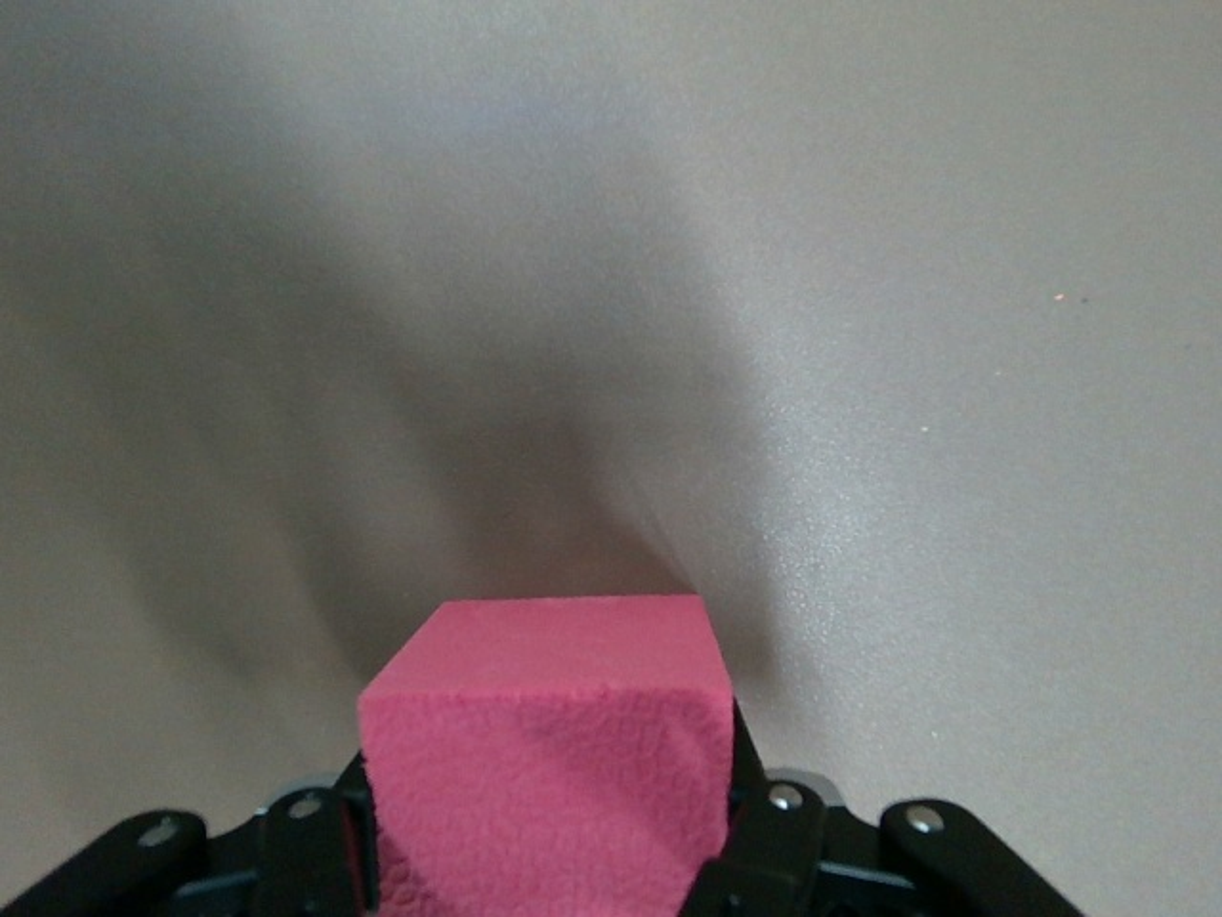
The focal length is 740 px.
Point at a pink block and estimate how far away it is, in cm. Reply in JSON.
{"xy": [548, 736], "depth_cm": 11.5}
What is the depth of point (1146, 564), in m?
0.165
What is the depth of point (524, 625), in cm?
15.1
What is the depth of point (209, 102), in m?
0.168
